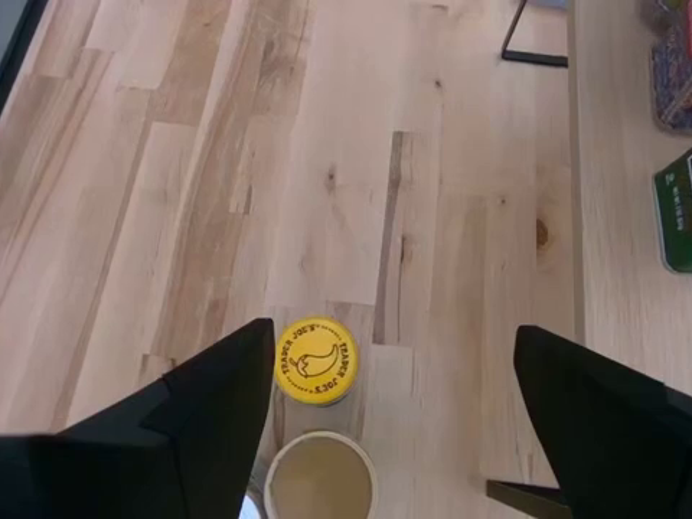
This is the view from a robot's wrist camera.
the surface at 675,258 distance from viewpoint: 0.232 m.
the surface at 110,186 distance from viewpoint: 0.414 m.
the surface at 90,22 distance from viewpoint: 0.473 m.
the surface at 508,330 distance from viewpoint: 0.374 m.
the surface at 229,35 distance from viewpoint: 0.468 m.
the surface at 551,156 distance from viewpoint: 0.425 m.
